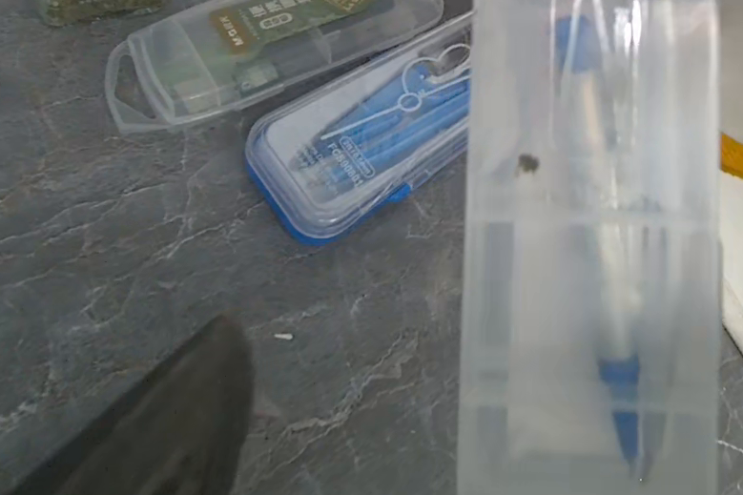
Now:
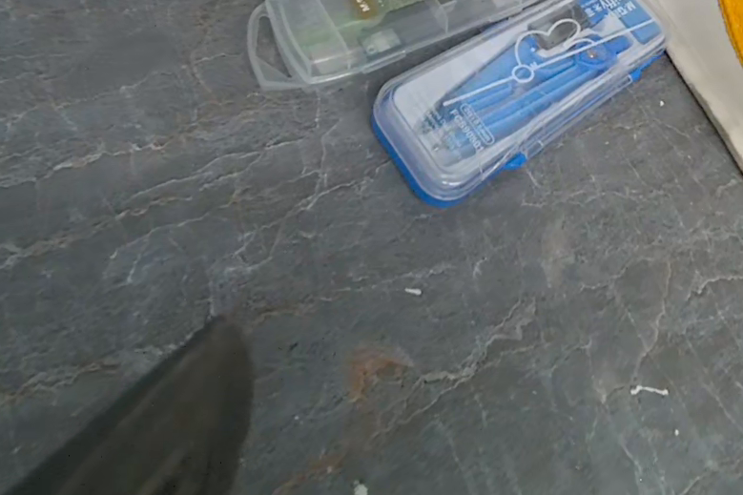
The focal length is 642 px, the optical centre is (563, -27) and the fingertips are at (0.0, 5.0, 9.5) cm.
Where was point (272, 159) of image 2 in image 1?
[129, 207]
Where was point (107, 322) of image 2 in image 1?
out of view
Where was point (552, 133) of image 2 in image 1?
[441, 161]
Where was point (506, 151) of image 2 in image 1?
[389, 182]
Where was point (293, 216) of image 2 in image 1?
[150, 267]
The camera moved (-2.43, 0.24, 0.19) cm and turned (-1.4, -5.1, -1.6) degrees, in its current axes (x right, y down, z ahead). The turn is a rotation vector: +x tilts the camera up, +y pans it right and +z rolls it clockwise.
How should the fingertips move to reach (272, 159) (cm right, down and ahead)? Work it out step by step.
Same point in image 1: (129, 207)
Lens distortion: small
Without the rotation = (129, 207) rotated by (1.4, 5.1, 1.6) degrees = (205, 167)
Parallax in x = 205 − 272 = -67 px
Pixels from centre = 205 − 563 = -358 px
Depth = (focal length × move right − pixels from centre × move ahead) / parallax = (642 × (-2.43) − (-358) × 0.19) / (-67) = (-1560.06 − (-68.02)) / (-67) = -1492.04 / (-67) = 22.3 cm
Right of the camera ≈ -10.1 cm
Down from the camera ≈ 6.0 cm
From the fingertips = (right, down, depth) − fingertips = (-10.1, 6.0, 22.3) − (0.0, 5.0, 9.5) = (-10.1, 1.0, 12.8) cm
Between the fingers? no
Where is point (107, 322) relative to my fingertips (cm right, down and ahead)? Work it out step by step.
Same point in image 1: out of view, so can't triangulate
Estimated depth ≈ 17.9 cm
Right of the camera ≈ -12.8 cm
Down from the camera ≈ 9.1 cm
From the fingertips = (right, down, depth) − fingertips = (-12.8, 9.1, 17.9) − (0.0, 5.0, 9.5) = (-12.8, 4.1, 8.4) cm
Between the fingers? no
